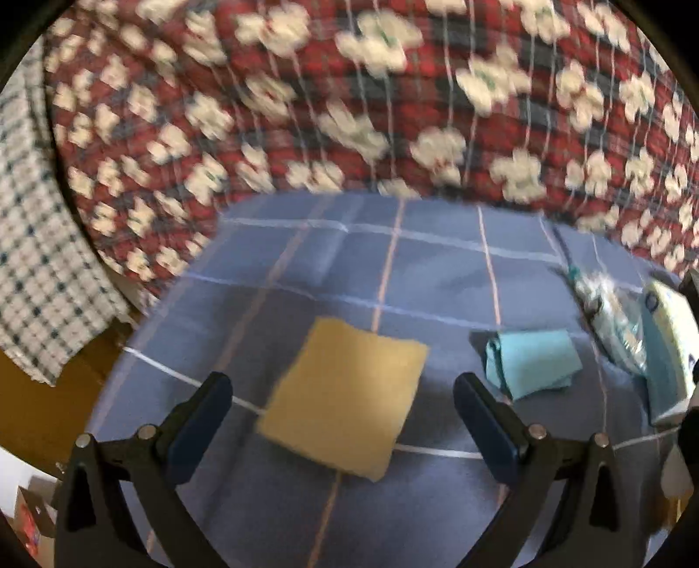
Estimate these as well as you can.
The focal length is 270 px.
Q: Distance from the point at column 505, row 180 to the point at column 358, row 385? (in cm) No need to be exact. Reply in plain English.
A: Measured point to point, the point at column 358, row 385 and the point at column 505, row 180 are 28 cm apart.
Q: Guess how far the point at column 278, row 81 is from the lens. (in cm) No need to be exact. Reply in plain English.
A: In camera coordinates, the point at column 278, row 81 has a depth of 21 cm.
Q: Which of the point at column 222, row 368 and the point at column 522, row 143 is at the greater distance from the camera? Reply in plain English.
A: From the camera's viewpoint, the farther of the point at column 222, row 368 and the point at column 522, row 143 is the point at column 522, row 143.
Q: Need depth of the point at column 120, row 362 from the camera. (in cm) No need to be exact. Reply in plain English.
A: The camera sees the point at column 120, row 362 at a depth of 16 cm.
